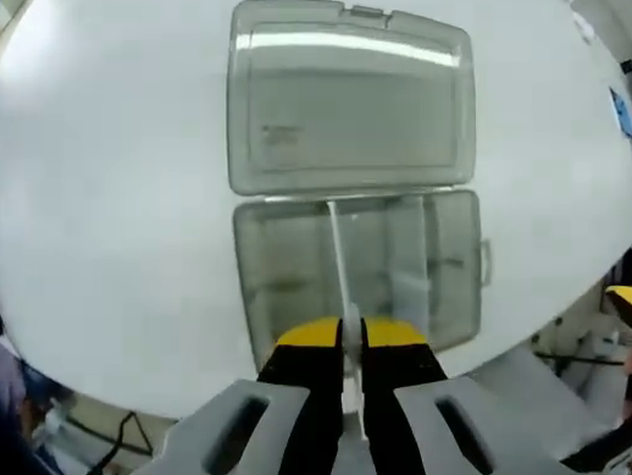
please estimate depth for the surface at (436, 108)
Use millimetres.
It's roughly 147 millimetres from the lens.

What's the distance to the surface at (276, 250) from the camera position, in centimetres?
About 18.7 centimetres from the camera.

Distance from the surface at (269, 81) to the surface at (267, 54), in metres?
The distance is about 0.017 metres.

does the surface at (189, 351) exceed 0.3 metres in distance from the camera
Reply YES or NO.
NO.

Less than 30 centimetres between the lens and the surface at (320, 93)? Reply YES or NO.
YES.

